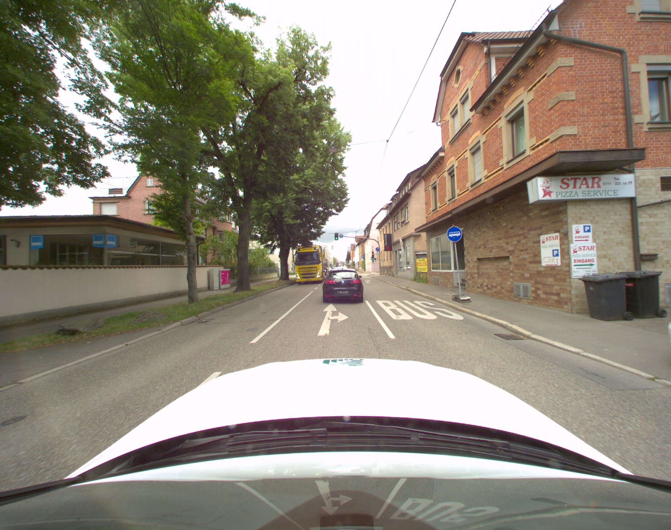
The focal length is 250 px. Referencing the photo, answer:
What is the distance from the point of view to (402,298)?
38.6 feet

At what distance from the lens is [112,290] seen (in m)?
11.0

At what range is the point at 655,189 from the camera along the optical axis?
6565 mm

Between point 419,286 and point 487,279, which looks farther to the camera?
point 419,286

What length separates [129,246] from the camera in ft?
68.0

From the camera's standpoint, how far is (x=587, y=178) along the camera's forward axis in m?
6.45

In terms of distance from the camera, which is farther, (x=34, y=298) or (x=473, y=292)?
(x=473, y=292)

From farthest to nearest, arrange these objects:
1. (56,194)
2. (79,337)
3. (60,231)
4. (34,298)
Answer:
(60,231) → (56,194) → (34,298) → (79,337)

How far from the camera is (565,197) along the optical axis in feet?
21.1

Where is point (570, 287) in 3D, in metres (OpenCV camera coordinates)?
(6.24, 0.60, 6.59)

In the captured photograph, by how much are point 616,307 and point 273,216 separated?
22660 millimetres

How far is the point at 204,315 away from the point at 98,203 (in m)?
29.7

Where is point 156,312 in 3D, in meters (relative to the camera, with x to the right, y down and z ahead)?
(-5.66, 1.49, 8.08)

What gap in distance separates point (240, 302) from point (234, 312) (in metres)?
2.68

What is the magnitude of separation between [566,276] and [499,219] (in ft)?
11.1

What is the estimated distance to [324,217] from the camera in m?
29.7

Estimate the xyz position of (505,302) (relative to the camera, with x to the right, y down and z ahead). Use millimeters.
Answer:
(5976, 1283, 8740)

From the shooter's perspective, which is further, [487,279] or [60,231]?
[60,231]

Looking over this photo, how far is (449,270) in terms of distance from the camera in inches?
553

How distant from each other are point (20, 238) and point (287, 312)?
592 inches

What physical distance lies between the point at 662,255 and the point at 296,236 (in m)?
24.8

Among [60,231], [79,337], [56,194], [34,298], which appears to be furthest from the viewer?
[60,231]

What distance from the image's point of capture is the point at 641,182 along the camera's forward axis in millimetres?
6557
